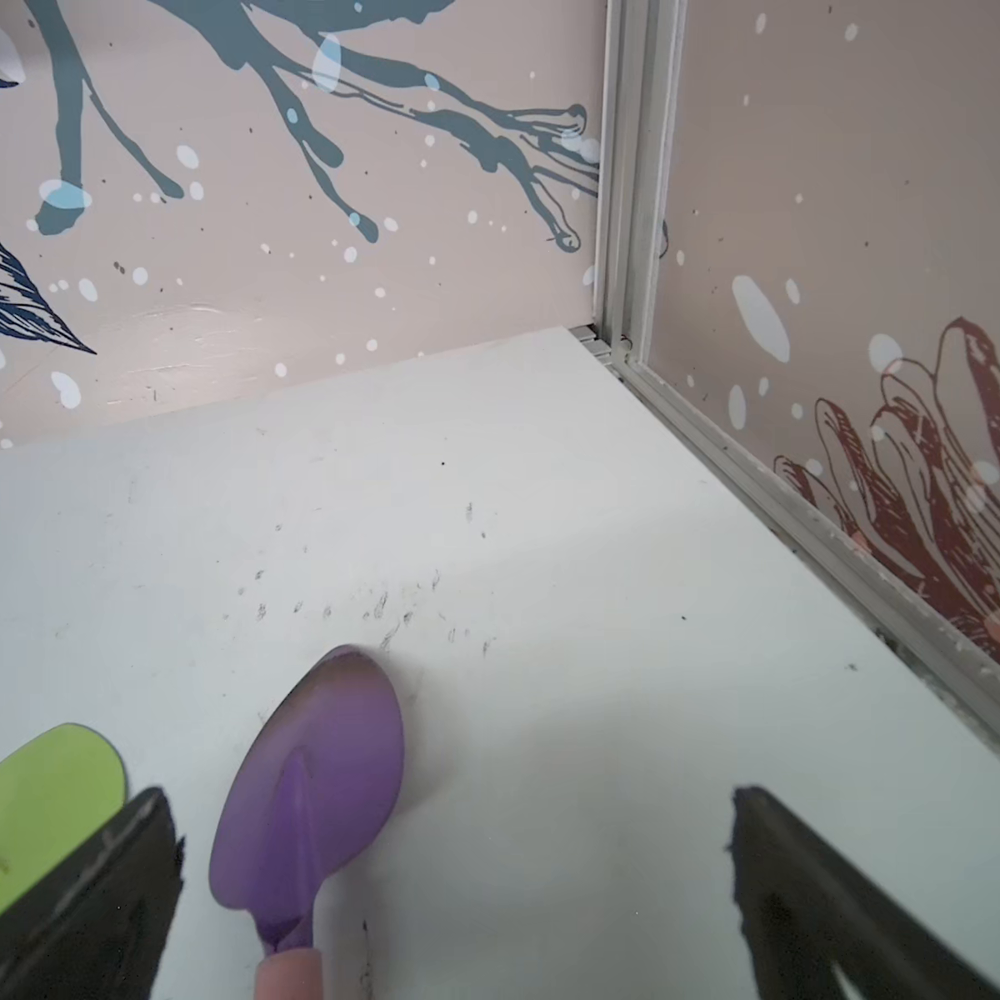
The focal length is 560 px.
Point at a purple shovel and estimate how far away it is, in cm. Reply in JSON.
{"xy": [313, 793], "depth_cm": 17.7}
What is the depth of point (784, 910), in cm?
8.0
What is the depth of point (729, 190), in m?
0.389
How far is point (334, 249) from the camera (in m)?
0.468
